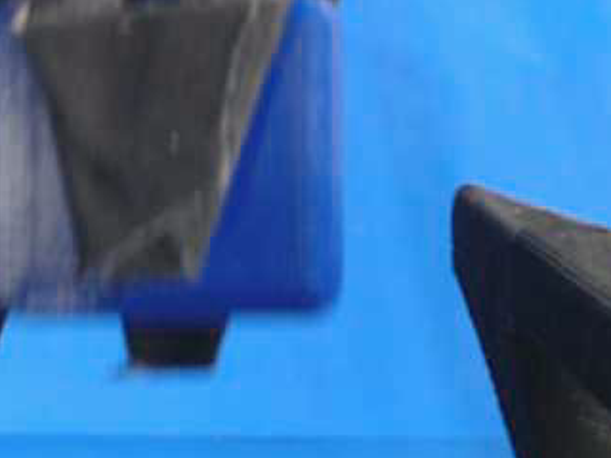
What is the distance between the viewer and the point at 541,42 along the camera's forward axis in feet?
1.876

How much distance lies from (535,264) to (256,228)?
0.030 meters

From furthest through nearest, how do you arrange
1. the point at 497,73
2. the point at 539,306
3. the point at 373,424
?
1. the point at 497,73
2. the point at 373,424
3. the point at 539,306

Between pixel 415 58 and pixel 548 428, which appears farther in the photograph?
pixel 415 58

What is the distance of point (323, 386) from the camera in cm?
44.3

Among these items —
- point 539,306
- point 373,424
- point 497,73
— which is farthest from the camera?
point 497,73

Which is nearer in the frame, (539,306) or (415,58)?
(539,306)

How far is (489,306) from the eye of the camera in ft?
0.497

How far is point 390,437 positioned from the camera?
0.433 m

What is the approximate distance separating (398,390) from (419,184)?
100mm

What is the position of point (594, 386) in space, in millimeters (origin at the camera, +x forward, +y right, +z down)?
(118, 27, 15)

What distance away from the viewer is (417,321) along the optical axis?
0.465 m

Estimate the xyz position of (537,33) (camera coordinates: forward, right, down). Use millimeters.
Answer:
(577, 109, -92)

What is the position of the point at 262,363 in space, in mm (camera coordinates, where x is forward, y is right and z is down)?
(446, -16, 49)

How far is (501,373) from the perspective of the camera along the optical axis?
0.487 feet

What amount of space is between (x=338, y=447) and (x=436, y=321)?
0.067m

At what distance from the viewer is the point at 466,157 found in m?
0.521

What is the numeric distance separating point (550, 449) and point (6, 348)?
33.2 cm

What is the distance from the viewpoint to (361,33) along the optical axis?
1.850ft

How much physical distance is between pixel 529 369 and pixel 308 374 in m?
0.306

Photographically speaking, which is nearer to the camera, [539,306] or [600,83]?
[539,306]

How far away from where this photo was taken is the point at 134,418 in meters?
0.426

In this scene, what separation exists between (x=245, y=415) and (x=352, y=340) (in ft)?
0.170
